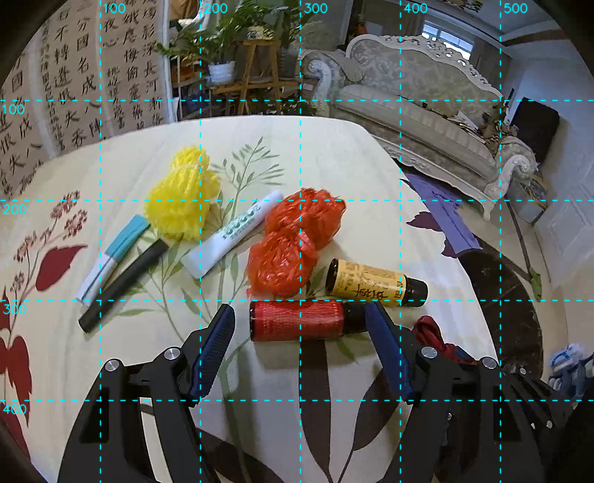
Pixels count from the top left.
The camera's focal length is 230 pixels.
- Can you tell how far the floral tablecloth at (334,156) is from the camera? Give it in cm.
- 26.7cm
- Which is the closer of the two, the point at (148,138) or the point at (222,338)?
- The point at (222,338)
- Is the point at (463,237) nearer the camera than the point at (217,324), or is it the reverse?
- The point at (217,324)
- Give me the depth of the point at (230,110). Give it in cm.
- 124.8cm
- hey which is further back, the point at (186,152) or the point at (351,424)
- The point at (186,152)
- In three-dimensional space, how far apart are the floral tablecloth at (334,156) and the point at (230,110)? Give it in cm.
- 135.8cm
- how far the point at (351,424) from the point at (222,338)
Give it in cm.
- 9.0cm
